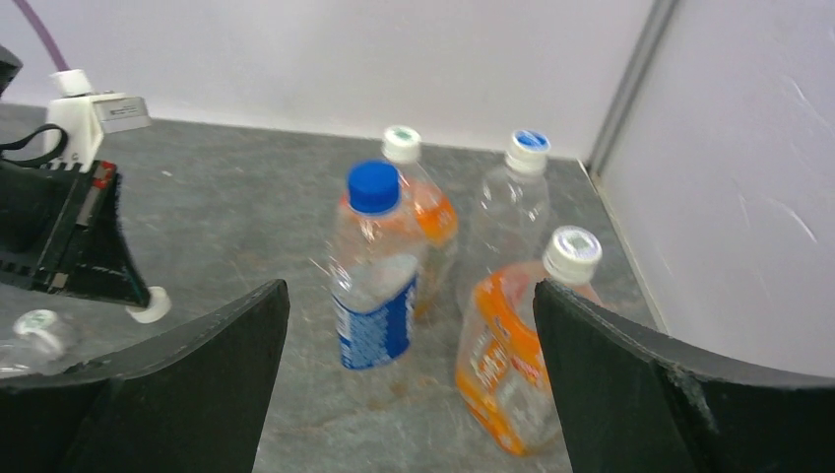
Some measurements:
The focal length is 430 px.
[request] To push the white cap at pixel <572, 255> aside, should the gripper travel along the left or right part of the frame?
[reply] right
[request] Looking at a transparency of this image from the side where it reads correctly, is the white cap at pixel <572, 255> to the left or right?
[reply] right
[request] Suppose a check flags an error unless the orange bottle at pixel <502, 383> sits left of the gripper from the camera's view. Would the check pass?
[reply] no
